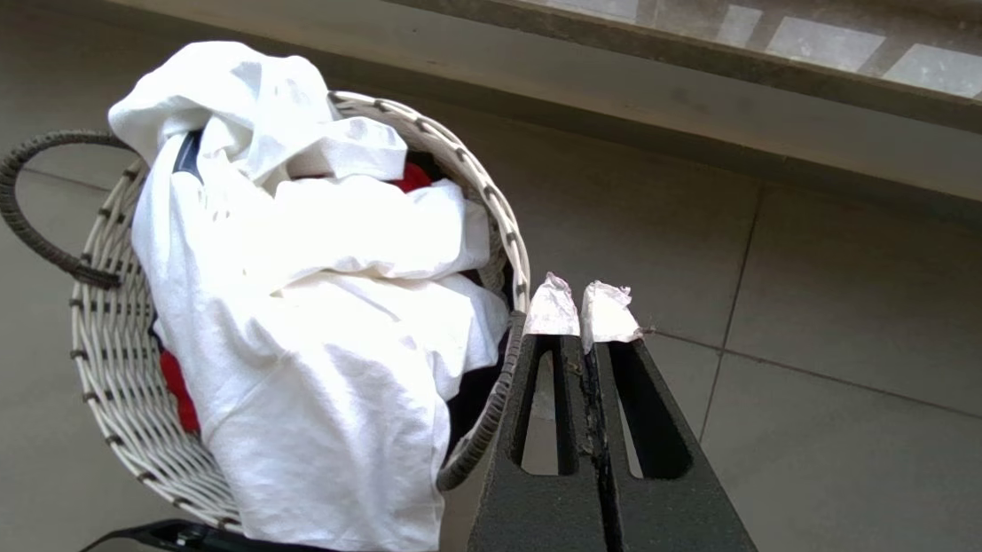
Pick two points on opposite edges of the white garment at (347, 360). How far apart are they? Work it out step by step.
Real span ≈ 39.0 cm
Opposite edges: (254, 52), (405, 551)
Span in pixels = √((405 - 254)² + (551 - 52)²) = 521 px
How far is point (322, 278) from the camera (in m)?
0.409
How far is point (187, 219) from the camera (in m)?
0.387
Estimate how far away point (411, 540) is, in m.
0.431
